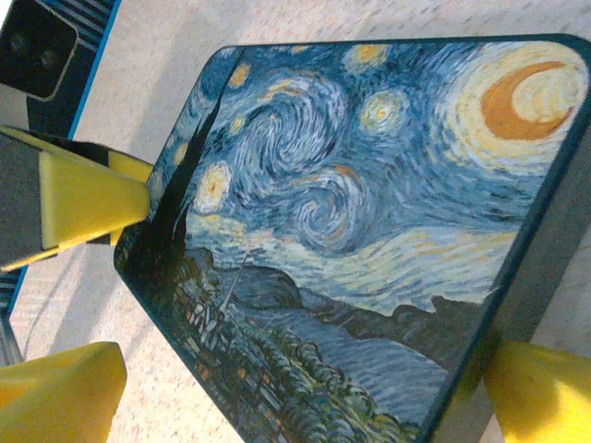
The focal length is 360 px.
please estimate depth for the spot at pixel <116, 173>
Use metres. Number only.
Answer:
0.14
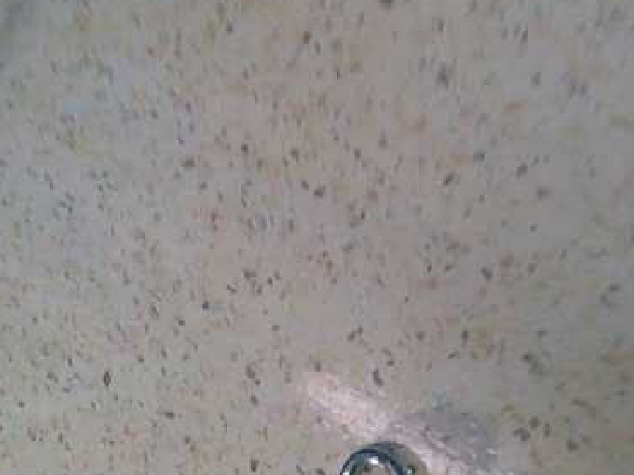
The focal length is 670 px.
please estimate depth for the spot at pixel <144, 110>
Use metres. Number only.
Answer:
0.20
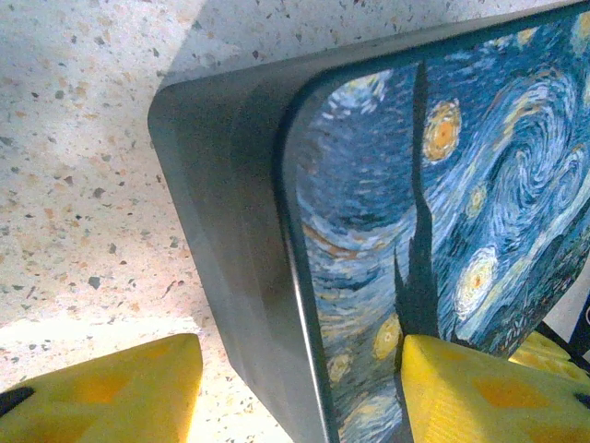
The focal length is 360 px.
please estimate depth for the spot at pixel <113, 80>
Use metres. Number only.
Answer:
0.10
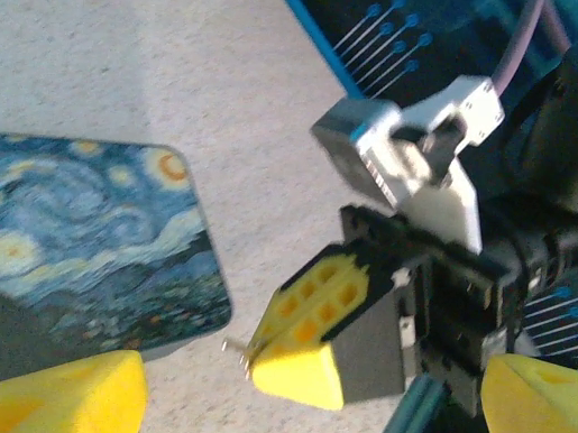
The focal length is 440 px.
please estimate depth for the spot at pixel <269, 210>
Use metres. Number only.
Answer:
0.45
